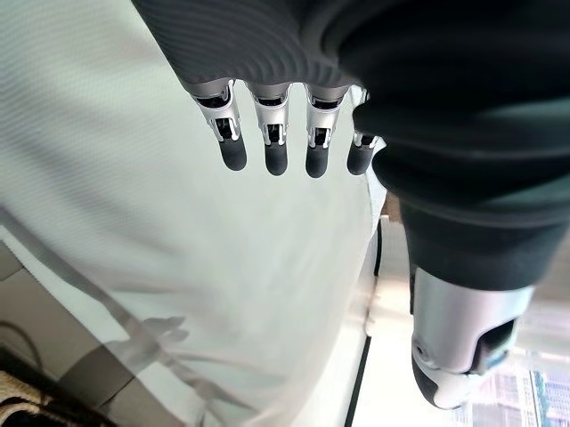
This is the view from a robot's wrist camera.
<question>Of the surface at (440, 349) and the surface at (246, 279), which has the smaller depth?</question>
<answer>surface at (440, 349)</answer>
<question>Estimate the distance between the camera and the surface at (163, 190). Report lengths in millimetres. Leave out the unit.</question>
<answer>250</answer>
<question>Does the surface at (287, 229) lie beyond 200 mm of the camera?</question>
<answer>Yes.</answer>
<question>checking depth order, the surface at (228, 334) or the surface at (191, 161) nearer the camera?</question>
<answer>surface at (191, 161)</answer>
